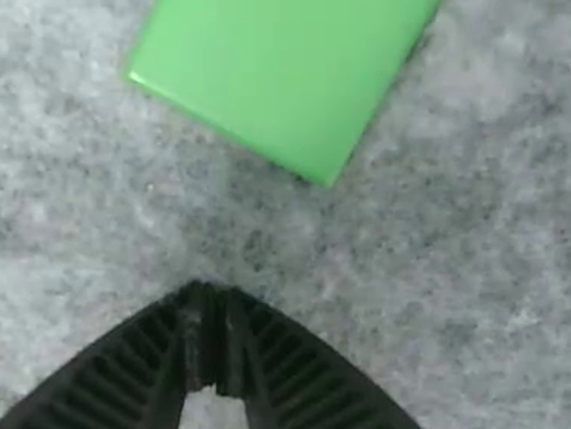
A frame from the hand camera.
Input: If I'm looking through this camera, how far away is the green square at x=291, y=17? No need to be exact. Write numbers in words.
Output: Ninety-five millimetres.
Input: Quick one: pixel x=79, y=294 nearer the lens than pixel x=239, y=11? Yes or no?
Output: No.
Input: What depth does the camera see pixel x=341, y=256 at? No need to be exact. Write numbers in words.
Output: One hundred sixteen millimetres.
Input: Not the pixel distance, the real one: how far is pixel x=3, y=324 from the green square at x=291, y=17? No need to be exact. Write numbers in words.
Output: Sixty-nine millimetres.
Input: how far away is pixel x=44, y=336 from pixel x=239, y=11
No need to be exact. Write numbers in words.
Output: Sixty-four millimetres.
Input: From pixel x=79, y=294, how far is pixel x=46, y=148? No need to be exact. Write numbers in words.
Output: Twenty-five millimetres.
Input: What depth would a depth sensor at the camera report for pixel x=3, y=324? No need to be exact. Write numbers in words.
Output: One hundred fifteen millimetres.
